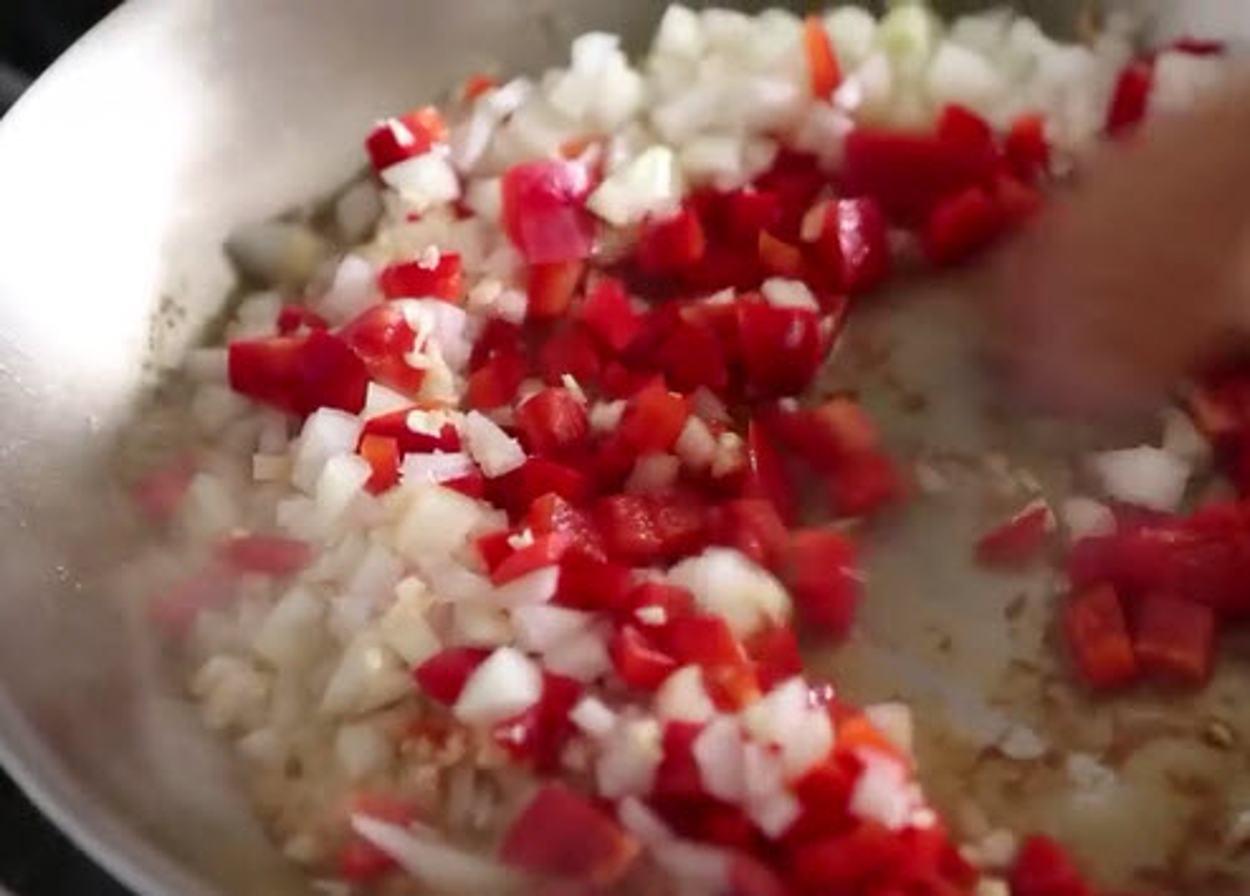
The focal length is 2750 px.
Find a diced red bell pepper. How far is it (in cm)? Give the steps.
Position in the image: (909, 170)
Edges: (841, 170), (993, 170)
Apparent size = 993 - 841 = 152 px
Physical size ≈ 2.0 cm
Depth = focal length × physical size / apparent size = 2750 × 2.0 / 152 = 36.2 cm
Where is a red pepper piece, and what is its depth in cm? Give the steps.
Position in the image: (299, 373)
Edges: (228, 363), (368, 380)
Apparent size = √((368 - 228)² + (380 - 363)²) = 141 px
Physical size ≈ 1.7 cm
Depth = focal length × physical size / apparent size = 2750 × 1.7 / 141 = 33.2 cm
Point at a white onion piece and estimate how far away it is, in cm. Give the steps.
Position in the image: (732, 588)
Edges: (679, 563), (788, 616)
Apparent size = √((788 - 679)² + (616 - 563)²) = 121 px
Physical size ≈ 1.4 cm
Depth = focal length × physical size / apparent size = 2750 × 1.4 / 121 = 31.8 cm
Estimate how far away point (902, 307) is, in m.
0.35
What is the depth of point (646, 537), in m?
0.32
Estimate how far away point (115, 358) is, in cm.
33.8
